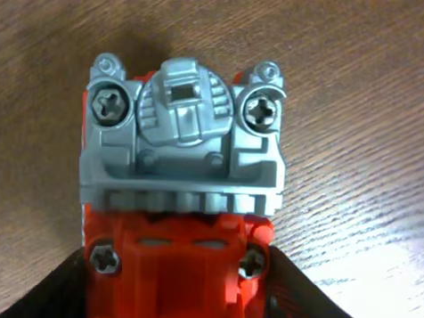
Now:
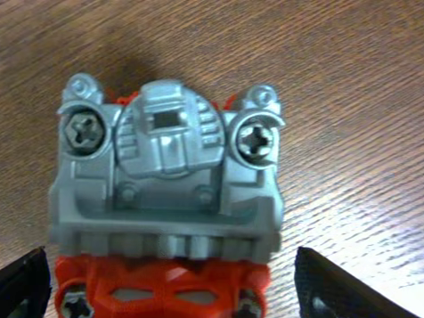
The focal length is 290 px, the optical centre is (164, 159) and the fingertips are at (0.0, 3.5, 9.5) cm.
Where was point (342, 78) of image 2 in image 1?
[336, 41]
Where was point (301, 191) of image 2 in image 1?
[296, 149]
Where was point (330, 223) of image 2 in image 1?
[322, 180]
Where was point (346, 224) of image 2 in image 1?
[337, 182]
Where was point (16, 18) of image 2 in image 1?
out of view
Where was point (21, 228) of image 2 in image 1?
[34, 182]
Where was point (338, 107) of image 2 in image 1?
[331, 69]
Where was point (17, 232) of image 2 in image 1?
[29, 187]
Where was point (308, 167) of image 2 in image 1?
[303, 126]
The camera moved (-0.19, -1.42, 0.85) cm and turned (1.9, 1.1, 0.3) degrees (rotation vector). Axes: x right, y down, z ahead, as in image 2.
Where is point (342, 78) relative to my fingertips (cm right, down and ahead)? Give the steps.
Match in image 1: (336, 41)
Lens distortion: small
With the camera's turn undone = (336, 41) rotated by (-1.9, -1.1, -0.3) degrees = (326, 52)
Parallax in y = 52 - 78 = -26 px
Pixels from centre = 52 - 159 = -107 px
Depth = (focal length × move down - pixels from centre × move ahead) / parallax = (290 × (-1.42) - (-107) × 0.85) / (-26) = (-411.8 - (-90.95)) / (-26) = -320.85 / (-26) = 12.3 cm
Right of the camera ≈ 7.7 cm
Down from the camera ≈ -3.5 cm
From the fingertips = (right, down, depth) - fingertips = (7.7, -3.5, 12.3) - (0.0, 3.5, 9.5) = (7.7, -7.0, 2.8) cm
Would closing now pinch that exact spot? no
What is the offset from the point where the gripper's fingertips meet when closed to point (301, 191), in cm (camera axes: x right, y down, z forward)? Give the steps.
Match in image 1: (296, 149)
Lens distortion: small
With the camera's turn undone = (296, 149) rotated by (-1.9, -1.1, -0.3) degrees = (289, 158)
Parallax in y = 158 - 191 = -33 px
Pixels from centre = 158 - 159 = -1 px
Depth = (focal length × move down - pixels from centre × move ahead) / parallax = (290 × (-1.42) - (-1) × 0.85) / (-33) = (-411.8 - (-0.85)) / (-33) = -410.95 / (-33) = 12.5 cm
Right of the camera = (x - centre x) × depth / focal length = (301 - 164) × 12.5 / 290 = 5.9 cm
Down from the camera = (y - centre y) × depth / focal length = (191 - 159) × 12.5 / 290 = 1.4 cm
From the fingertips = (right, down, depth) - fingertips = (5.9, 1.4, 12.5) - (0.0, 3.5, 9.5) = (5.9, -2.1, 3.0) cm
Would closing now pinch that exact spot? no
